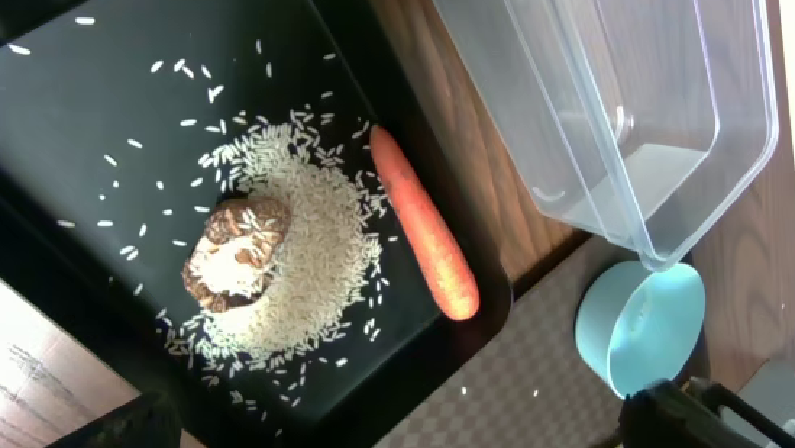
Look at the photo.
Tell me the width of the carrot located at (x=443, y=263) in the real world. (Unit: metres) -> 0.02 metres.
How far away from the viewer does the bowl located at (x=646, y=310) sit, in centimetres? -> 43 centimetres.
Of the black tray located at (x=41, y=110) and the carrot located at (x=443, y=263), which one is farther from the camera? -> The carrot.
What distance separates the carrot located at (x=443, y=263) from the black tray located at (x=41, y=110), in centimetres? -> 21 centimetres.
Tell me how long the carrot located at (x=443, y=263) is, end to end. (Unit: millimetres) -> 133 millimetres.
